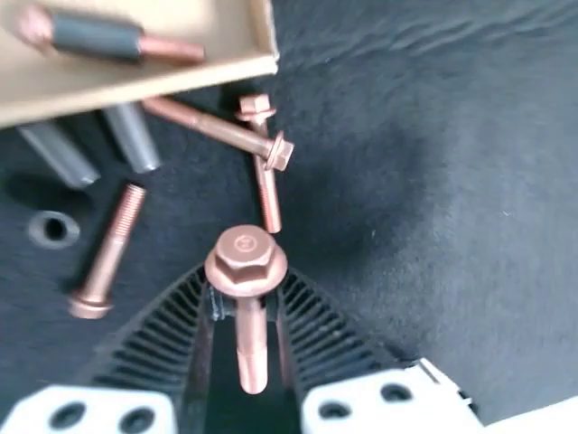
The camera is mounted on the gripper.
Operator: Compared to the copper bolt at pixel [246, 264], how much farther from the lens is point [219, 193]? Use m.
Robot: 0.111m.
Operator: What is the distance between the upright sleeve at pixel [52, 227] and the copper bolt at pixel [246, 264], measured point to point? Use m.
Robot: 0.134m.
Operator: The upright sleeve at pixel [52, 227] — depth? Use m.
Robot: 0.197m.
